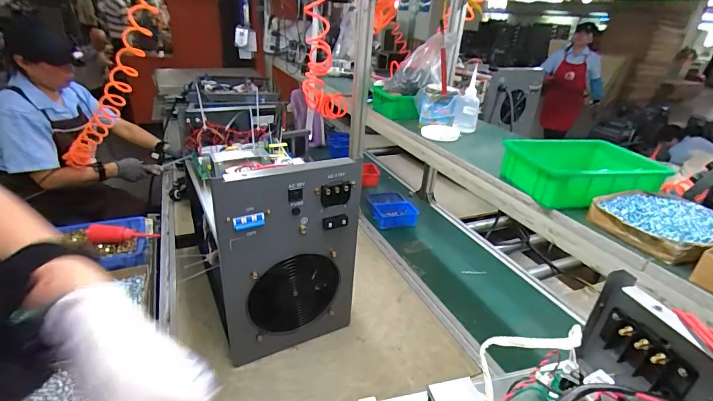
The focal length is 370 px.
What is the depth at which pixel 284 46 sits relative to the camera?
8.457ft

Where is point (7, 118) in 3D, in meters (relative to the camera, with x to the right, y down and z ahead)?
(-1.239, -0.291, 1.319)

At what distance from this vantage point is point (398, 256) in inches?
47.68

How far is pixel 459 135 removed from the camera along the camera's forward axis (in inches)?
40.19

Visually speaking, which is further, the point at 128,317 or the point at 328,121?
the point at 328,121

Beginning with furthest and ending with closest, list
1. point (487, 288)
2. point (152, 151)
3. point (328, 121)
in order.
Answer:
1. point (328, 121)
2. point (152, 151)
3. point (487, 288)

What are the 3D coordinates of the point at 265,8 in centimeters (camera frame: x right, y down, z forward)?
(-61.4, -129.0, 249.9)

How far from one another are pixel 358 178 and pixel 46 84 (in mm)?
1447

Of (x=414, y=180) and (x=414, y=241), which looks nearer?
(x=414, y=241)

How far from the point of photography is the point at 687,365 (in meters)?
0.368

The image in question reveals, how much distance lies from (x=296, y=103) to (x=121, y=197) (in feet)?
3.437

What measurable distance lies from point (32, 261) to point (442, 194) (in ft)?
5.060

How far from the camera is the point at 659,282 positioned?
0.516 m

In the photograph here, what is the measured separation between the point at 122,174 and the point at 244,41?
1256 mm

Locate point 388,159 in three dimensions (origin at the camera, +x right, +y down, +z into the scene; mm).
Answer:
(180, -230, 2105)

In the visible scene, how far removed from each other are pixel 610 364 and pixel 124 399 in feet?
1.599

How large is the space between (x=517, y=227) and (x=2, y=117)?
1932 millimetres

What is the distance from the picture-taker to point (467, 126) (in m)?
1.047

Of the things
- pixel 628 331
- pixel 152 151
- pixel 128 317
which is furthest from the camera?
pixel 152 151

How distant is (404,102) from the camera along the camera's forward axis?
3.694ft

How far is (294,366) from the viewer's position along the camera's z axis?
0.816 metres

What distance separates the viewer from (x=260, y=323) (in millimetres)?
772

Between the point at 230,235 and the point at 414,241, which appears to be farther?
the point at 414,241
